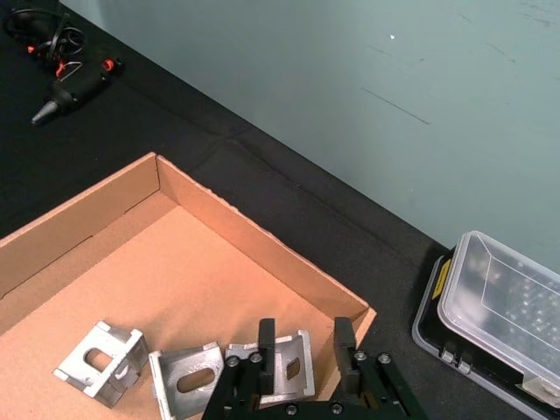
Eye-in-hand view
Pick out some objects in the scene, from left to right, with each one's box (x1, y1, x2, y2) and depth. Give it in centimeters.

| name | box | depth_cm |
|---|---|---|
| brown cardboard box | [0, 153, 375, 420] | 25.7 |
| silver metal bracket | [53, 321, 148, 408] | 17.1 |
| silver metal bracket | [149, 342, 224, 420] | 19.7 |
| silver metal bracket | [226, 330, 315, 407] | 20.4 |
| clear plastic case | [438, 231, 560, 407] | 23.4 |

